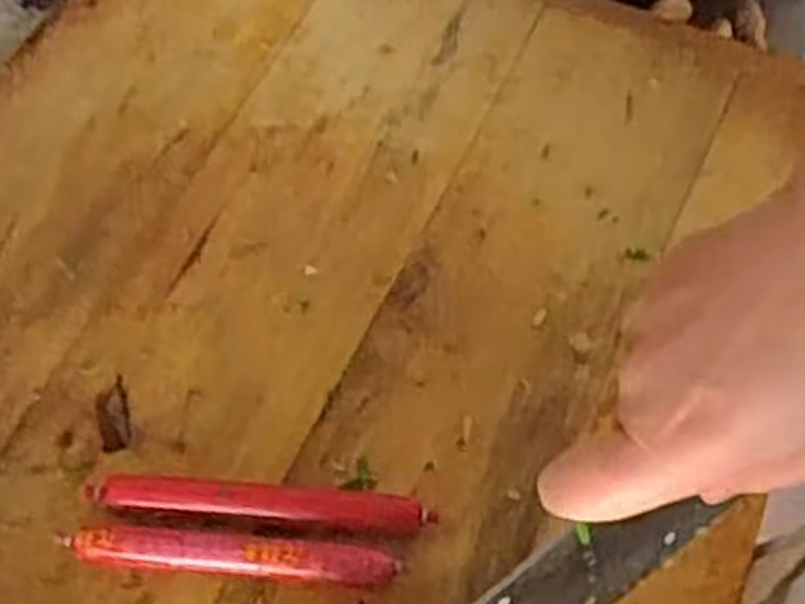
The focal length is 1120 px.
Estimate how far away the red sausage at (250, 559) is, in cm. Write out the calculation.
Opposite edges: (61, 540), (400, 570)
Physical size ≈ 14.0 cm
Size in pixels = sqrt((400 - 61)^2 + (570 - 540)^2) = 340 px
Depth = focal length * physical size / size in pixels = 1120 * 14.0 / 340 = 46.1 cm
